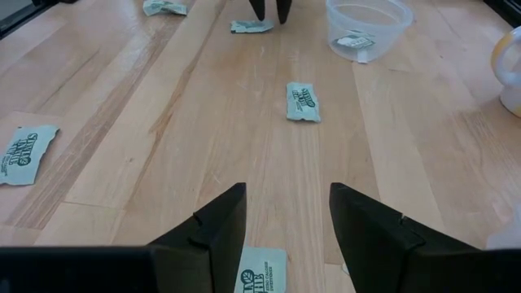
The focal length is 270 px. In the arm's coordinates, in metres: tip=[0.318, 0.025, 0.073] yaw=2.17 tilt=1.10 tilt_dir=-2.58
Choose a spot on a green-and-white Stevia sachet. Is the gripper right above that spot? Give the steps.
Green-and-white Stevia sachet: at (20, 158)
Where the gripper would land: (267, 266)
Gap right in the image ≈ -0.196 m
Gap up in the image ≈ 0.075 m
Image right, in the arm's axes = (cos(yaw), sin(yaw)) = (cos(2.17), sin(2.17)) = (-0.564, 0.826)
Image up, in the arm's axes = (-sin(yaw), cos(yaw)) = (-0.826, -0.564)
Move = gap right · image right + gap up · image up = -0.196 · (-0.564, 0.826) + 0.075 · (-0.826, -0.564) = (0.049, -0.204) m
Target = tip + move = (0.318, 0.025) + (0.049, -0.204) = (0.367, -0.179) m
Length of the move = √(0.049² + (-0.204)²) = 0.210 m
Lined up (within 0.02 m)? 0.210 ≥ 0.02, so no
